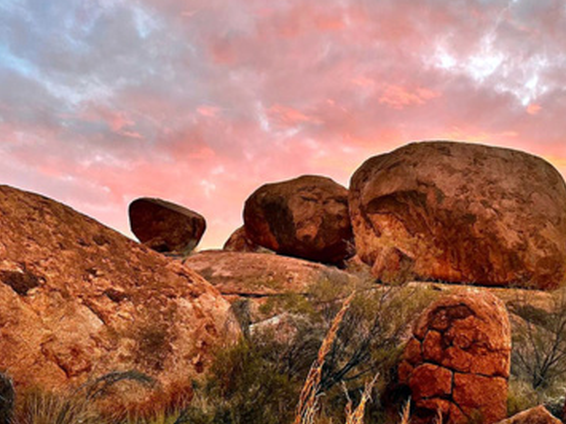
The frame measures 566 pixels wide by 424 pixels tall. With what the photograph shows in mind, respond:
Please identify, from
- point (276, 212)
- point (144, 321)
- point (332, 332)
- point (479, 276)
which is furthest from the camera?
point (276, 212)

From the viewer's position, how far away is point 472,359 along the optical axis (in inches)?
319

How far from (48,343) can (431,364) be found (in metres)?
4.80

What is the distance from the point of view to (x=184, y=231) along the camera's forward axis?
29655 millimetres

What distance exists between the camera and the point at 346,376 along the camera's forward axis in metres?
8.69

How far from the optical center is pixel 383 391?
29.0 feet

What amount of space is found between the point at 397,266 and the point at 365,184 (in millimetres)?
4603

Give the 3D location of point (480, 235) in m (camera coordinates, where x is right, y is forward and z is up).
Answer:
(6.33, 19.45, -0.74)

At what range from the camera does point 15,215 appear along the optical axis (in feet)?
27.3

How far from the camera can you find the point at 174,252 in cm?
2702

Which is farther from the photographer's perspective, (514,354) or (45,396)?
(514,354)

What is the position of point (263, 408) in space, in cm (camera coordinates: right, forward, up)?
(-21, 696, -222)

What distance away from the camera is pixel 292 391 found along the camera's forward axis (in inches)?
288

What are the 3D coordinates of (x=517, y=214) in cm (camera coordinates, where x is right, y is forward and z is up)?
(762, 1971, -8)

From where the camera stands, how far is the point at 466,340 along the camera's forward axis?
8198mm

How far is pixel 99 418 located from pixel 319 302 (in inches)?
193

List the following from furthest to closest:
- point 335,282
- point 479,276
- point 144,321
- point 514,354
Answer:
point 479,276 > point 335,282 > point 514,354 > point 144,321

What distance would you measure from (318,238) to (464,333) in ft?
53.5

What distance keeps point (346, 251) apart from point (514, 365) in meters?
12.4

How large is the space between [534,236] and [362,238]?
589cm

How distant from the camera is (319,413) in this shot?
7517 mm

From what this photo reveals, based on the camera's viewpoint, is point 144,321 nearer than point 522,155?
Yes

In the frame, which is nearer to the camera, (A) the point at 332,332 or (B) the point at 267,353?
(A) the point at 332,332
